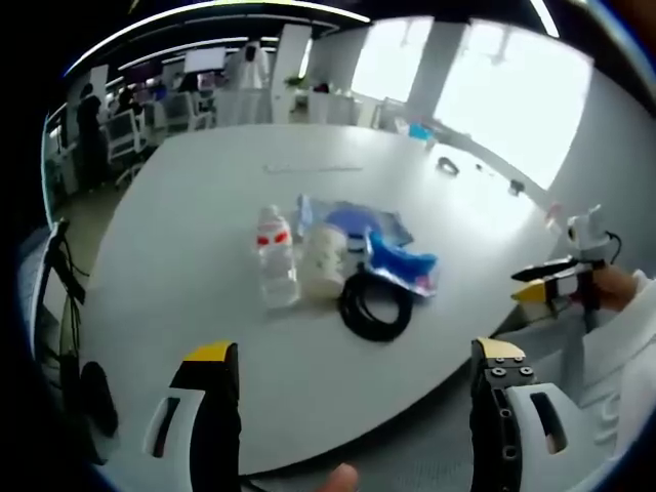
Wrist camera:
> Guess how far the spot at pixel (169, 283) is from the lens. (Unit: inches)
Close to 9.4 in.
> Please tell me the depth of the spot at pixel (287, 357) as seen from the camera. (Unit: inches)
Close to 8.8 in.
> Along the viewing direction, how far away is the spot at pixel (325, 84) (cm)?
Depth: 267.2 cm.
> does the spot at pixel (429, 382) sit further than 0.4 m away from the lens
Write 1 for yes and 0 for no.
0
